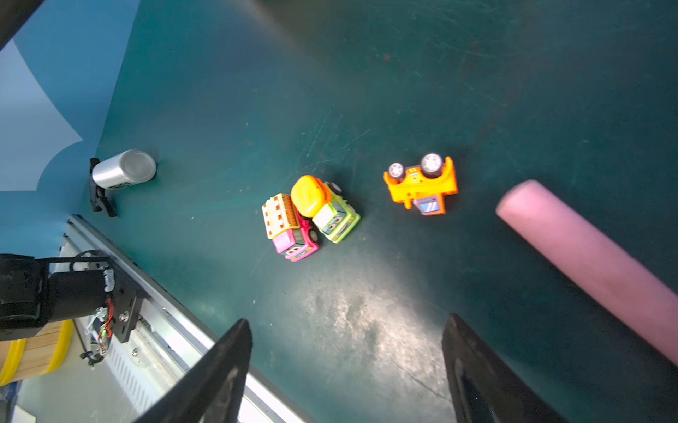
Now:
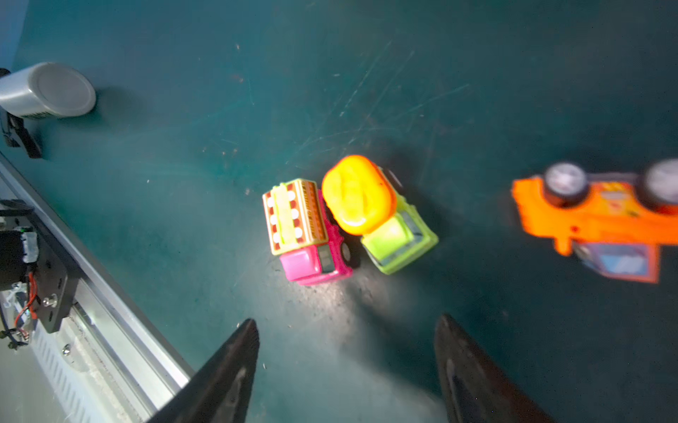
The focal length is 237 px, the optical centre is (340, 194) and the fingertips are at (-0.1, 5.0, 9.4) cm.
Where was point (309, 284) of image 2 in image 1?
[293, 258]
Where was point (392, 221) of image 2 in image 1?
[326, 206]
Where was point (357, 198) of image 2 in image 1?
[306, 196]
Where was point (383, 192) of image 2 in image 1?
[319, 191]
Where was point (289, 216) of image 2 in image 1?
[275, 214]
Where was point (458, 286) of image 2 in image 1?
[375, 243]
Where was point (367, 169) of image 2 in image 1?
[311, 180]
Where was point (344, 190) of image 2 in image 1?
[300, 193]
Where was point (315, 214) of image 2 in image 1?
[290, 212]
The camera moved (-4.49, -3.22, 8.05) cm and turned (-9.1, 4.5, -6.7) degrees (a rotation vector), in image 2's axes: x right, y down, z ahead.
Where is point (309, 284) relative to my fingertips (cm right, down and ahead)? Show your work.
Match in image 1: (293, 258)
Lens distortion: small
Corrected for the turn = (293, 258) rotated by (9.1, -4.5, 6.7) degrees = (270, 213)
Shift in y = 213 - 284 = -71 px
Pixels from centre = 213 - 194 = 19 px
Depth = (focal length * move down - pixels from centre * move ahead) / shift = (237 * (-3.22) - 19 * 8.05) / (-71) = (-763.14 - 152.95) / (-71) = -916.09 / (-71) = 12.9 cm
Right of the camera ≈ -1.7 cm
Down from the camera ≈ 4.6 cm
Offset = (right, down, depth) - fingertips = (-1.7, 4.6, 12.9) - (-0.1, 5.0, 9.4) = (-1.6, -0.4, 3.5) cm
Between the fingers? no
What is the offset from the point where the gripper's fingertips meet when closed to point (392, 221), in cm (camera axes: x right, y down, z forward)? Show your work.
Match in image 1: (326, 206)
Lens distortion: small
Corrected for the turn = (326, 206) rotated by (9.1, -4.5, 6.7) degrees = (308, 165)
Shift in x = 308 - 392 = -84 px
Pixels from centre = 308 - 340 = -32 px
Depth = (focal length * move right - pixels from centre * move ahead) / shift = (237 * (-4.49) - (-32) * 8.05) / (-84) = (-1064.13 - (-257.6)) / (-84) = -806.53 / (-84) = 9.6 cm
Right of the camera = (x - centre x) * depth / focal length = (392 - 340) * 9.6 / 237 = 2.1 cm
Down from the camera = (y - centre y) * depth / focal length = (221 - 194) * 9.6 / 237 = 1.1 cm
Offset = (right, down, depth) - fingertips = (2.1, 1.1, 9.6) - (-0.1, 5.0, 9.4) = (2.2, -3.9, 0.2) cm
Between the fingers? no
